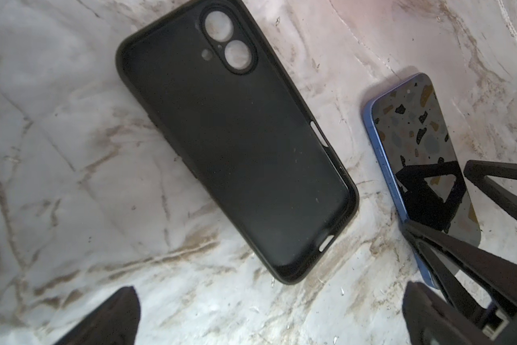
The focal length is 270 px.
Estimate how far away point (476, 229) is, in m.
0.229
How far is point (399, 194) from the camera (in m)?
0.196
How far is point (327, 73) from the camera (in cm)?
18.5
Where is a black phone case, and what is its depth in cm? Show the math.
Position in the image: (233, 119)
Endpoints: (164, 16), (326, 239)
Apparent size = √((326 - 164)² + (239 - 16)²) = 276 px
Real size ≈ 15.2 cm
Distance = focal length × real size / apparent size = 270 × 15.2 / 276 = 14.9 cm
